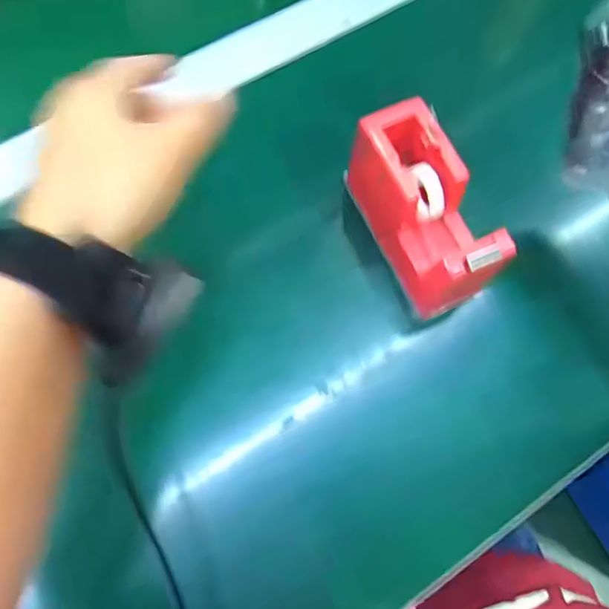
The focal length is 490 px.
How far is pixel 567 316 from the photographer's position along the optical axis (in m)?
0.44

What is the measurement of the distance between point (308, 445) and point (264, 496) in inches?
2.86

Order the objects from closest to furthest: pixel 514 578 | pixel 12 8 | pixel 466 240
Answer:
pixel 466 240
pixel 514 578
pixel 12 8

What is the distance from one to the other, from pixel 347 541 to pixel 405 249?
0.33m

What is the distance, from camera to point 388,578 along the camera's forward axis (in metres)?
0.49

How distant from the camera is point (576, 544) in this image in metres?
1.04

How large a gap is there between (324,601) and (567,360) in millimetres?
336

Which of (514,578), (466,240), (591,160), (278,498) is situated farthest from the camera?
(278,498)

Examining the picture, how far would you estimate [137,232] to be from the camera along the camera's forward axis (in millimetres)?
214

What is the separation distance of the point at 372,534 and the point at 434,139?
393 millimetres

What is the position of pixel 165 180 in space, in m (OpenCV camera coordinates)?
(-0.061, -0.055, 0.217)

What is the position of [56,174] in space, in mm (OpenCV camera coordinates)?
(-101, -53, 201)

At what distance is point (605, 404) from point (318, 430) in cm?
28.0

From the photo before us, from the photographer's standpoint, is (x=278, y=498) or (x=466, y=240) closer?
(x=466, y=240)

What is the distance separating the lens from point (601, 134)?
284 mm

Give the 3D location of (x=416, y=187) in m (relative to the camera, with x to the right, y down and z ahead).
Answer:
(0.073, -0.076, 0.323)

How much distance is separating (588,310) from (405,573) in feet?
1.00

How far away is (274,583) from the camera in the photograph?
0.51 meters

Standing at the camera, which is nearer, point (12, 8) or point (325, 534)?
point (325, 534)

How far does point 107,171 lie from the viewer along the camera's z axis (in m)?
0.21

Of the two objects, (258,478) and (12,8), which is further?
(12,8)

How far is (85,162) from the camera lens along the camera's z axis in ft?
0.67

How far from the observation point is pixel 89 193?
20.3cm
